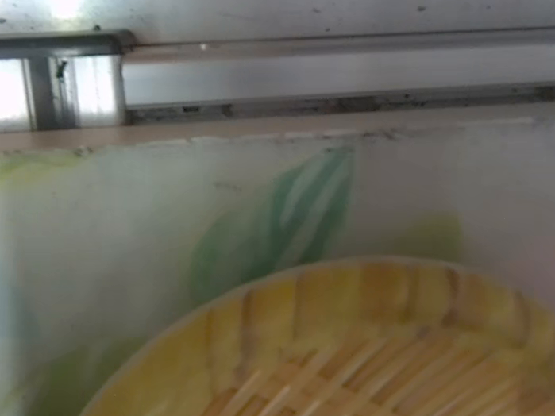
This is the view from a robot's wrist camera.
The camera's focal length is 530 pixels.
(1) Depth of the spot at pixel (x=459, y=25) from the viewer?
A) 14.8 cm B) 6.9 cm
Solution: A)
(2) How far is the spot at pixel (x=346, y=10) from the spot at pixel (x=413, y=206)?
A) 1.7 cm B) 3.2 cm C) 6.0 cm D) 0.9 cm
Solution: C)
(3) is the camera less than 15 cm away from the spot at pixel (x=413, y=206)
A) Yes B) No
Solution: A)
